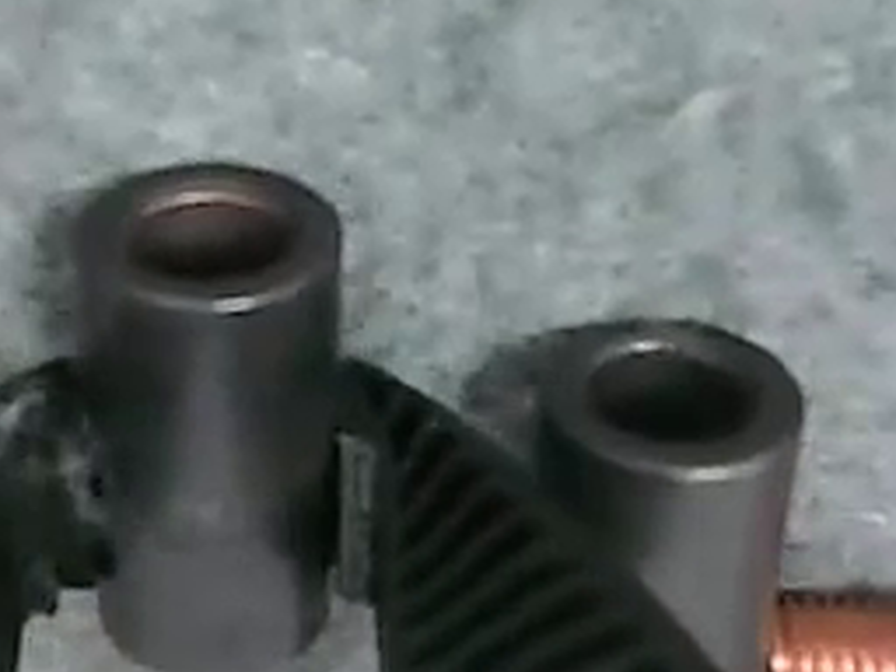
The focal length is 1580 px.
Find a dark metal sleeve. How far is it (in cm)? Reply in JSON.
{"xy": [208, 327], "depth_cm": 9.6}
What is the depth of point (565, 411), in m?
0.105
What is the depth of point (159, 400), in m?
0.100
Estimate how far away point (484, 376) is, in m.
0.117
